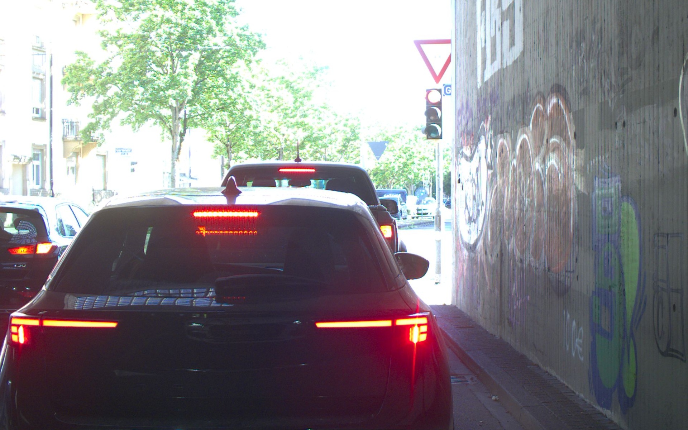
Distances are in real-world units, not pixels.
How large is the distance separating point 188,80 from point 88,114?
11077 mm

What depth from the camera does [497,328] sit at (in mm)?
12598

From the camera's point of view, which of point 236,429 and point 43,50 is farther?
point 43,50

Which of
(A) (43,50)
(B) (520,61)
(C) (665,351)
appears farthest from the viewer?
(A) (43,50)

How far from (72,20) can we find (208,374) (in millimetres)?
59556

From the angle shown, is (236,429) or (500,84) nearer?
(236,429)

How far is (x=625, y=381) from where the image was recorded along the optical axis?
7539 mm

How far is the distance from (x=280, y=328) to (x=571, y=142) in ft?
16.8

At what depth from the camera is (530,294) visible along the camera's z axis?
10898mm

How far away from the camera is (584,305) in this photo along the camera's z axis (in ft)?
28.4

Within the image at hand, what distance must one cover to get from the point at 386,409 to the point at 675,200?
278 cm

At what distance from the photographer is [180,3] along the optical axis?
180ft

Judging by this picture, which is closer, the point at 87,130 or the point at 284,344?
the point at 284,344

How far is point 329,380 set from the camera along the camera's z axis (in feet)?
14.2

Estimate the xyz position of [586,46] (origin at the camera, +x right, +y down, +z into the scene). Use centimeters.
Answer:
(171, -114, 857)

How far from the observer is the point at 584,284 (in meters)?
8.63

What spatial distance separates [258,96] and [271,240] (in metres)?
53.6

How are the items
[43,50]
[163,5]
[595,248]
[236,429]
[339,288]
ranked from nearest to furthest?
[236,429]
[339,288]
[595,248]
[163,5]
[43,50]

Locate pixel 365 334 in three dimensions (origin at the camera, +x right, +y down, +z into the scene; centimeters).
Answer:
(9, 46, 455)

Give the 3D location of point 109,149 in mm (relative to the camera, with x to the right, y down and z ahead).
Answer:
(-12590, -3254, 66449)

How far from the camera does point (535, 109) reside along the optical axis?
10.6 m

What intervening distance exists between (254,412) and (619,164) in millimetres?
4042

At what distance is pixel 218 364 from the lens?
425 centimetres
